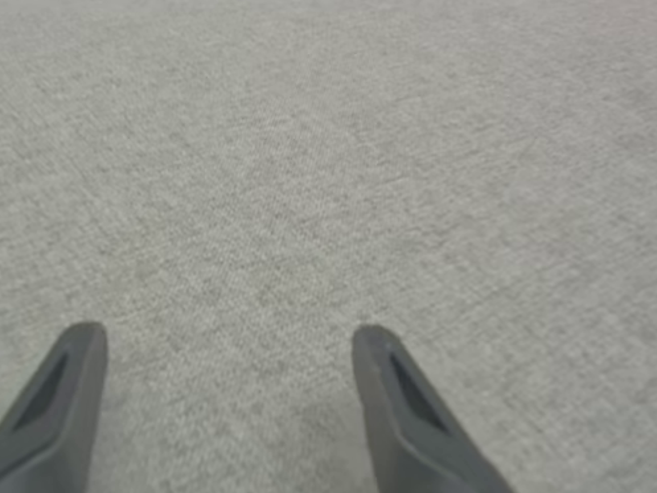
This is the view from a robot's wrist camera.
**Question:** how much farther is the spot at (168, 99) compared to the spot at (399, 259)
**Answer:** 4.0cm

**Question:** Give the depth of the spot at (508, 214) relative to the camera.
**Answer:** 16.2cm

**Question:** Is the spot at (518, 163) further away from the camera than the spot at (467, 255)?
**Answer:** yes

**Question:** please estimate depth for the spot at (615, 28)
**Answer:** 27.7cm

